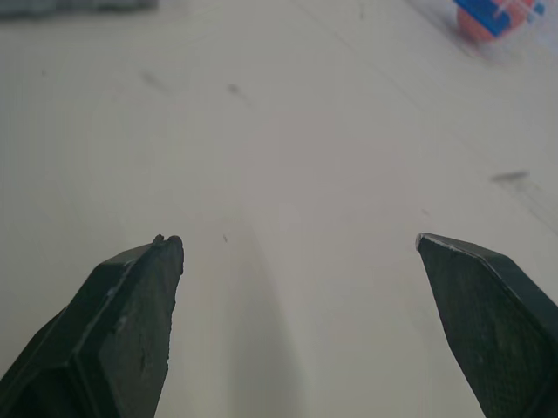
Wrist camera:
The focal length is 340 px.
pixel (332, 33) camera depth ... 31.1 cm
pixel (133, 88) or pixel (172, 239) in front ... pixel (172, 239)
further back: pixel (321, 36) or pixel (450, 304) ... pixel (321, 36)
farther item, pixel (238, 282) vs pixel (491, 334) ... pixel (238, 282)
